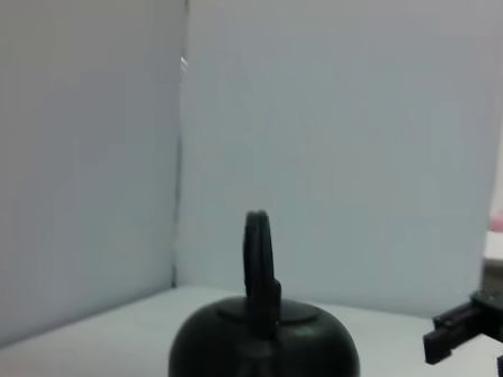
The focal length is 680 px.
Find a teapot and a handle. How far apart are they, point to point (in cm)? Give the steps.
Teapot: pixel (265, 365), depth: about 42.3 cm
Handle: pixel (262, 287), depth: about 43.1 cm
Offset in the image plane: about 4.8 cm
Depth offset = 43.1 - 42.3 = 0.8 cm
Straight-line distance = sqrt(offset in the image plane^2 + depth offset^2) = sqrt(4.8^2 + 0.8^2) = 4.9 cm
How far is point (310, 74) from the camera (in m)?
0.853
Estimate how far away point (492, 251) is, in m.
1.722
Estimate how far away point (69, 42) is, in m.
0.691
